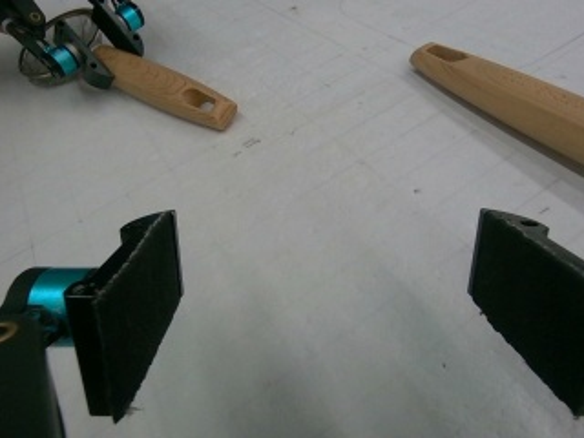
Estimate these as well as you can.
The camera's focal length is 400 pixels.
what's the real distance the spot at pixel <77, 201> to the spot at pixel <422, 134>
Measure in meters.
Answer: 0.165
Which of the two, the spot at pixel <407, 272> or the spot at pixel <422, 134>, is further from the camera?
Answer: spot at pixel <422, 134>
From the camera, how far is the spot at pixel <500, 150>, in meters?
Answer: 0.166
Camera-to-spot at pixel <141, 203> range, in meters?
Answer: 0.182
